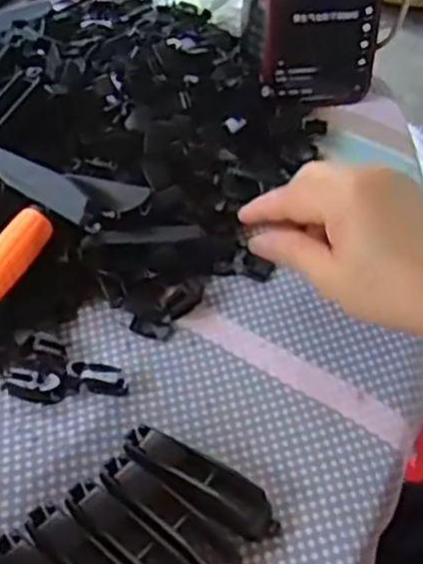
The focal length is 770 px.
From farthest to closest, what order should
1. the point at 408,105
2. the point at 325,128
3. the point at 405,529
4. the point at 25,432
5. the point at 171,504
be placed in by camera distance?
the point at 408,105
the point at 405,529
the point at 325,128
the point at 25,432
the point at 171,504

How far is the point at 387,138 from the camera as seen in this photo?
535 mm

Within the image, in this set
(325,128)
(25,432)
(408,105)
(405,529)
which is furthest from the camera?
(408,105)

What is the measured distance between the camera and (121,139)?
44.5 centimetres

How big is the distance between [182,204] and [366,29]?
197 mm

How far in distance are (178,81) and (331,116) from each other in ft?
0.407

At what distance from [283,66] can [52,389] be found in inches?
11.46

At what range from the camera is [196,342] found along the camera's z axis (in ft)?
1.311

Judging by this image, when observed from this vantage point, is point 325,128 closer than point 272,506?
No

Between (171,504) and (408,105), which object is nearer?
(171,504)

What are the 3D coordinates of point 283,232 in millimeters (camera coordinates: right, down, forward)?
(36, -25, 386)

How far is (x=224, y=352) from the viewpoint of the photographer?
1.301 feet

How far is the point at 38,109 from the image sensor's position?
1.430ft

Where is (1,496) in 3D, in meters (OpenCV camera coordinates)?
(-0.092, 0.094, 0.331)

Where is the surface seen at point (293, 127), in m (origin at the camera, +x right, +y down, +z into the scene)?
(0.054, -0.103, 0.517)

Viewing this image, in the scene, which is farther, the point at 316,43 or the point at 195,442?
the point at 316,43

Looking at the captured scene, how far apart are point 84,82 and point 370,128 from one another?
0.206 metres

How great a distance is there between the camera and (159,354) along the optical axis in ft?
1.286

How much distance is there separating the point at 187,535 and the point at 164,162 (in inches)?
8.40

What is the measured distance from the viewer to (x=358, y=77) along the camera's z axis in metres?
0.548

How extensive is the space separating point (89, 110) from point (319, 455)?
23.6 centimetres

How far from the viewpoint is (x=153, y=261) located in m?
0.422

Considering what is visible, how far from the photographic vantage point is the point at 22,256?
0.393m
